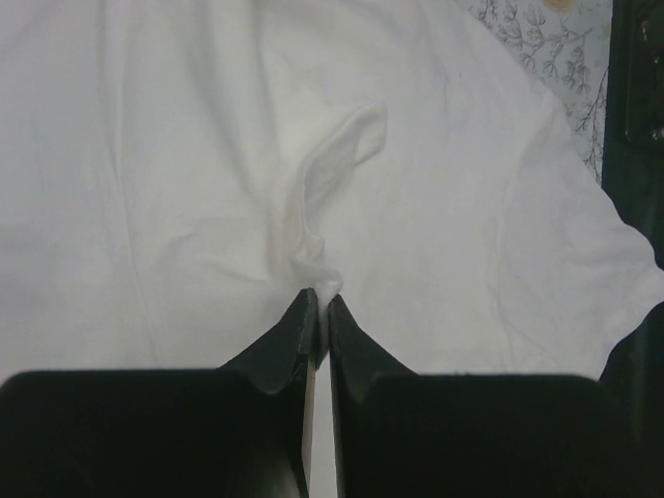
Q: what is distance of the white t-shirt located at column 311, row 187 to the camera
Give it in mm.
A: 228 millimeters.
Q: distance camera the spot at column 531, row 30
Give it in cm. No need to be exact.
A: 30 centimeters.
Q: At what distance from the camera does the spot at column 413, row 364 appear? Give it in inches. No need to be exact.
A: 10 inches.
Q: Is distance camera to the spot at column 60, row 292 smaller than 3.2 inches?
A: No.
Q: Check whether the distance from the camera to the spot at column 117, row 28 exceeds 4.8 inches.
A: Yes.
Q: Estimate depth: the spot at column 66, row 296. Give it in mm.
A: 191 millimeters.
